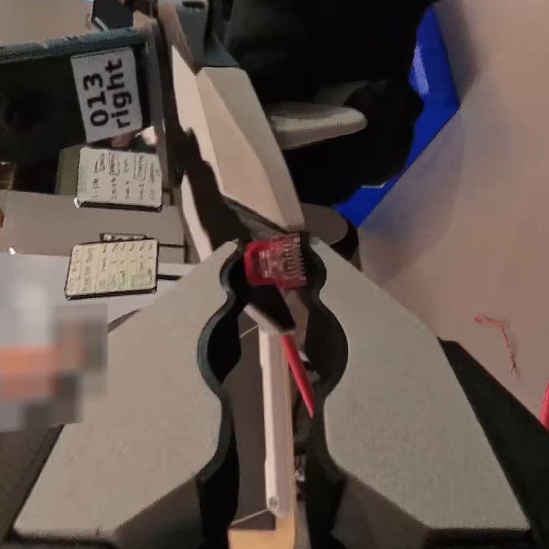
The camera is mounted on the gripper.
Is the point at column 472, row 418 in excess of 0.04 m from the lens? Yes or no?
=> yes
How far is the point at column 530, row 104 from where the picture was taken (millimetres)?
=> Depth: 445 mm.
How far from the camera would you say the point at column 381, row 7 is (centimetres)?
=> The point at column 381, row 7 sits about 21.9 cm away.
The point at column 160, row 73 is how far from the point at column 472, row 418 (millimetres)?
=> 180 mm or so.
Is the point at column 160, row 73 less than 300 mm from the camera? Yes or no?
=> yes
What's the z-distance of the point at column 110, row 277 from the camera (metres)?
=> 1.798 m or so.
